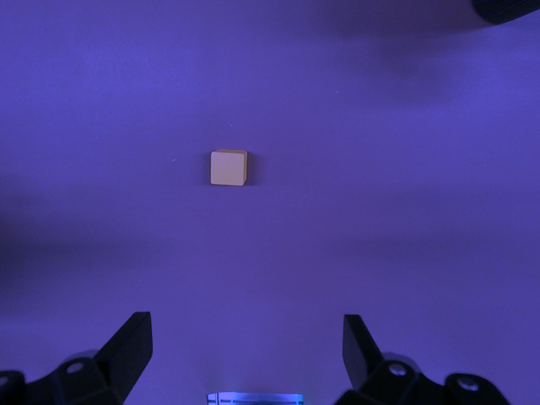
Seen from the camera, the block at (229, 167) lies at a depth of 49cm.
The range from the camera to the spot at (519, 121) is 51cm.
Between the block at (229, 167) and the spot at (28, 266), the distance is 44cm.
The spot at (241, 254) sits 58cm from the camera.
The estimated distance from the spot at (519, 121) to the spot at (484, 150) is 7cm.
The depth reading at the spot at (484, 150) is 53cm.
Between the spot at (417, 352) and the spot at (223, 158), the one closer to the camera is the spot at (223, 158).
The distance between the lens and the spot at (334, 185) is 55cm.
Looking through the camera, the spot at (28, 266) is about 60cm away.
